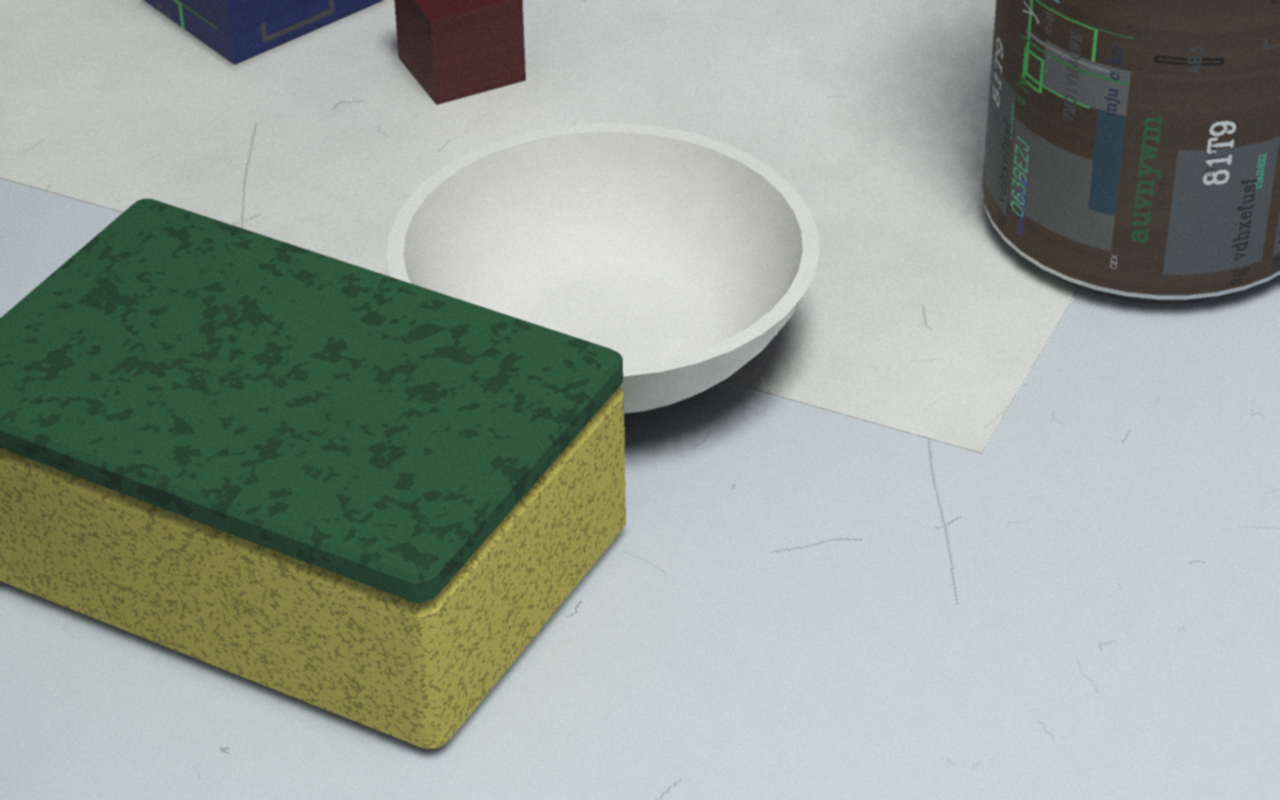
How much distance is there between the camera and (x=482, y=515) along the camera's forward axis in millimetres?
461

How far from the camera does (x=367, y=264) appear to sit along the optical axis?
577 mm

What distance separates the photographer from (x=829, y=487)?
524 millimetres

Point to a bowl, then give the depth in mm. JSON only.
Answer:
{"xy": [618, 247], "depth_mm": 570}

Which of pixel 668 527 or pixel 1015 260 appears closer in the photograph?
pixel 668 527

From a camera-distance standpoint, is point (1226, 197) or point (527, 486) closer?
point (527, 486)

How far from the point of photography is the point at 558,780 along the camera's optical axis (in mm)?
470

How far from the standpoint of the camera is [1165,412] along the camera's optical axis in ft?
1.77

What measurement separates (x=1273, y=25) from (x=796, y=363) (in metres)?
0.10

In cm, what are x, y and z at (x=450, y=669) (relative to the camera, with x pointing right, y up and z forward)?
(-3.0, -4.2, 46.6)

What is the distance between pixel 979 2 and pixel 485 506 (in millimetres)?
236

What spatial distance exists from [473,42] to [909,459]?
0.478ft

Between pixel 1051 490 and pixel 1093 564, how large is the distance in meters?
0.02

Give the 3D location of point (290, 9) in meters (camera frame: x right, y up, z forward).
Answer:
(-0.075, 0.083, 0.635)

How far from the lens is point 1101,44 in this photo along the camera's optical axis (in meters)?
0.53

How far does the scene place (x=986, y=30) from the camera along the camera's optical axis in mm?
641

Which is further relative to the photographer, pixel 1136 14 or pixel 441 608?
pixel 1136 14

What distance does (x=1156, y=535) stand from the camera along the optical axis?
51.3 centimetres
